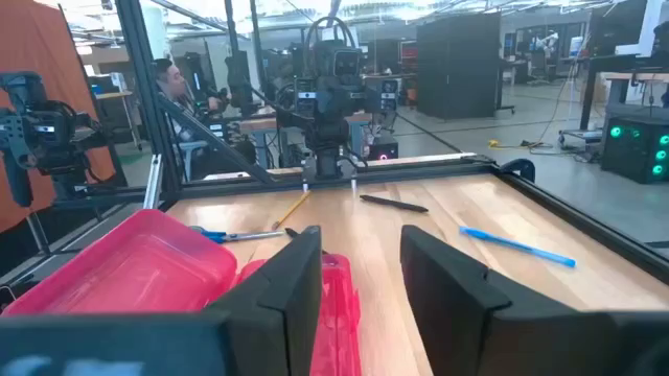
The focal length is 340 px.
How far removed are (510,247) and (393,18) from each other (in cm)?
508.6

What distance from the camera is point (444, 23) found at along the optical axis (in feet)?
15.534

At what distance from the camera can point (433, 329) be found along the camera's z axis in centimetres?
8.2

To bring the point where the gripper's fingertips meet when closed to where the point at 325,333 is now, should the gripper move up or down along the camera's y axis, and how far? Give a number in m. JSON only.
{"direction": "down", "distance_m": 0.124}

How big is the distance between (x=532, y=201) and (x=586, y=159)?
12.814 feet

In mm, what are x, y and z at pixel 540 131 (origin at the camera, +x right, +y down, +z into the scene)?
(2646, -743, 4289)

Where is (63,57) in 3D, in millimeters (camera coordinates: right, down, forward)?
(-1896, -919, 2339)

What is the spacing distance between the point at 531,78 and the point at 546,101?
1.402ft

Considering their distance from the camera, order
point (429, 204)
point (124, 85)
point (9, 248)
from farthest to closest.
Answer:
1. point (124, 85)
2. point (9, 248)
3. point (429, 204)

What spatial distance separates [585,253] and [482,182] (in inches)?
11.94

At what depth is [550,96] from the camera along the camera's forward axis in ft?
15.621

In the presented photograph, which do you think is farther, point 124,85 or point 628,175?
point 124,85

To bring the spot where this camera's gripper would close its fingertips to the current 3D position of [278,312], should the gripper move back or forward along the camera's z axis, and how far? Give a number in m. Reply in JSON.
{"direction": "back", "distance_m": 0.053}

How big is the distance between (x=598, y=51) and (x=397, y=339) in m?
4.591

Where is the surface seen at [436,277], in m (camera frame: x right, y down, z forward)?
(0.024, 0.020, 0.078)

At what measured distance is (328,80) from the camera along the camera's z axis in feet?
1.876

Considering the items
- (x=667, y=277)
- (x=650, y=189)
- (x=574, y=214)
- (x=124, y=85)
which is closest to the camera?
(x=667, y=277)

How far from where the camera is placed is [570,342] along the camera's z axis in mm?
40

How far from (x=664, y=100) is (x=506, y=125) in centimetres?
166.1

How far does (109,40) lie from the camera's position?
13.479ft

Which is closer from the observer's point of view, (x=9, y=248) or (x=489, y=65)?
(x=9, y=248)

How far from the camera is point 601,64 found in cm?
344.1

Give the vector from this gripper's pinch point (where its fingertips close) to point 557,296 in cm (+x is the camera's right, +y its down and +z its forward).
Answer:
(22.8, 9.6, 24.7)

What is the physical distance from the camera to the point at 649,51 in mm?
3159

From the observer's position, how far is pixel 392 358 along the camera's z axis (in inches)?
11.71

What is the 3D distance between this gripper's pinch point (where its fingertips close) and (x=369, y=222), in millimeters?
466

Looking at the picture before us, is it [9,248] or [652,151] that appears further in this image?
[652,151]
